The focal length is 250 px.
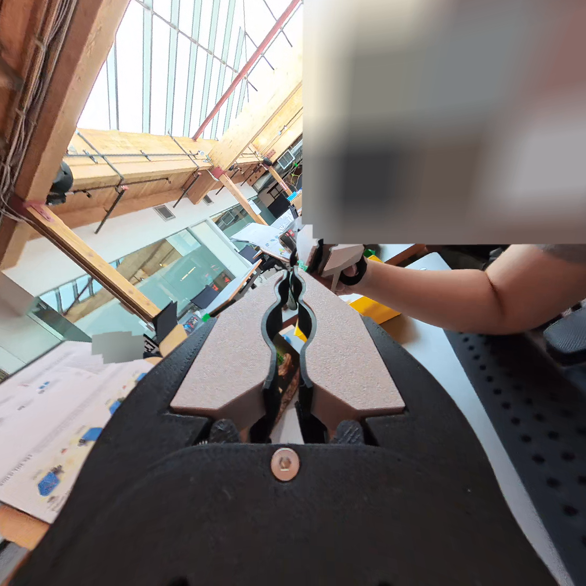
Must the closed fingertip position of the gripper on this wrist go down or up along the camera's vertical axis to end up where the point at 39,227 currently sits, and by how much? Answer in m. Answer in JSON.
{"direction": "up", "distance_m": 0.717}

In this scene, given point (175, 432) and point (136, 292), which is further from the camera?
point (136, 292)

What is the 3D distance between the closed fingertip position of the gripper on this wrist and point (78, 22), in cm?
293.0

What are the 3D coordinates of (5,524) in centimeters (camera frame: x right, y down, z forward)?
(-41.0, 32.9, 35.0)

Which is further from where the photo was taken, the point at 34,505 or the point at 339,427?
the point at 34,505

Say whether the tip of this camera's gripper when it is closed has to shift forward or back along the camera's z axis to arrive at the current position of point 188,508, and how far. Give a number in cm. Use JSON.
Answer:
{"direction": "back", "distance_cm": 10.8}

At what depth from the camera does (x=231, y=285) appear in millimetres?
3490

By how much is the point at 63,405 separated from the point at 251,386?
0.617 metres

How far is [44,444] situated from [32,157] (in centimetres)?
320.4

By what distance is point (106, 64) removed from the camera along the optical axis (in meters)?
3.893

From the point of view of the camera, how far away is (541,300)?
31.3cm

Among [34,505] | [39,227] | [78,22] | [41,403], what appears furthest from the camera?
[39,227]

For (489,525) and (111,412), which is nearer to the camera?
(489,525)

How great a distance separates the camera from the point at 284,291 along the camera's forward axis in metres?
0.123

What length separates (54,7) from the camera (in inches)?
66.56

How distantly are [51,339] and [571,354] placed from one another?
5465mm

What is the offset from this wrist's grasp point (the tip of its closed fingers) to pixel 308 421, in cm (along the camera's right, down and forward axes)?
(3.3, 28.5, 36.6)

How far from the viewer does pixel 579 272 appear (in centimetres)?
27.9

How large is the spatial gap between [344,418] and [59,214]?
5.855 metres

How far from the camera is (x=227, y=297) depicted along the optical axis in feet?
9.411

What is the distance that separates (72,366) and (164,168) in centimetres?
554.6

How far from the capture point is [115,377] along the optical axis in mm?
540

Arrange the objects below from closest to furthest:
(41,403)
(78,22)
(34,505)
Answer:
(34,505)
(41,403)
(78,22)

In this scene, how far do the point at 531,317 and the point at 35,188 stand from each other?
12.809 feet

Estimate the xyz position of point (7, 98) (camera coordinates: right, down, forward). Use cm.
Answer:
(-246.0, -167.4, 211.8)

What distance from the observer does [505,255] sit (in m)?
0.342

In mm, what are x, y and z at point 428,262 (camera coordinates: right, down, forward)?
(399, -90, 721)
